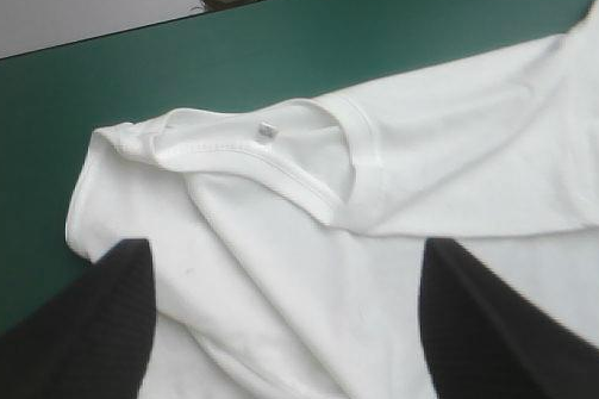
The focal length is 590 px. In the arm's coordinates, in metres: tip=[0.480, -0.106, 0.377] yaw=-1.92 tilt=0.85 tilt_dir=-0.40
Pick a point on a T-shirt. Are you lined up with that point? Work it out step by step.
T-shirt: pixel (472, 176)
Going straight down, the gripper lands at: (268, 388)
Gap right in the image ≈ 0.157 m
Gap up in the image ≈ 0.142 m
Image right, in the arm's axes = (cos(yaw), sin(yaw)) = (cos(-1.92), sin(-1.92)) = (-0.342, -0.940)
Image up, in the arm's axes = (-sin(yaw), cos(yaw)) = (0.940, -0.342)
Move = gap right × image right + gap up × image up = 0.157 × (-0.342, -0.940) + 0.142 × (0.940, -0.342) = (0.080, -0.196) m
Target = tip + move = (0.480, -0.106) + (0.080, -0.196) = (0.560, -0.302) m
Length of the move = √(0.080² + (-0.196)²) = 0.212 m
Lined up (within 0.02 m)? 0.212 ≥ 0.02, so no
